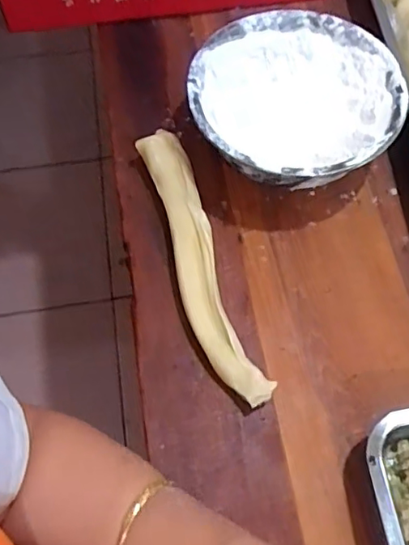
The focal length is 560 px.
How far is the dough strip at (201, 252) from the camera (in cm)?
57.8
